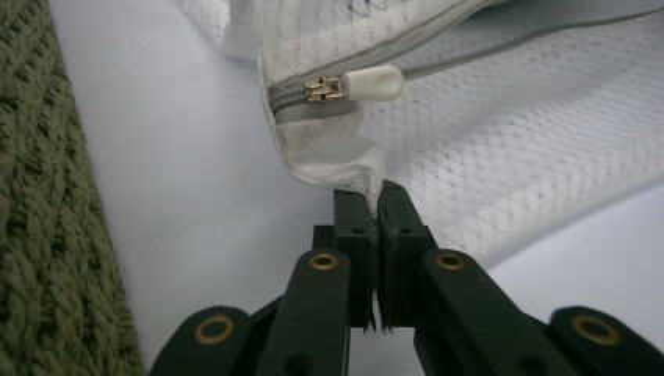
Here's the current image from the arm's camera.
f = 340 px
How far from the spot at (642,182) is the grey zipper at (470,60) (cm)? About 9.2 centimetres
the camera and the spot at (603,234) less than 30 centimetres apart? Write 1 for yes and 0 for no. 1
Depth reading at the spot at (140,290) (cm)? About 12.4 centimetres
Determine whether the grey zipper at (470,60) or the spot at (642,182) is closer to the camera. The spot at (642,182)
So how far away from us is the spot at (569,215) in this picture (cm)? About 12.4 centimetres
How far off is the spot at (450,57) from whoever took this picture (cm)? About 17.9 centimetres
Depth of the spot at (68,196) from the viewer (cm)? About 12.1 centimetres
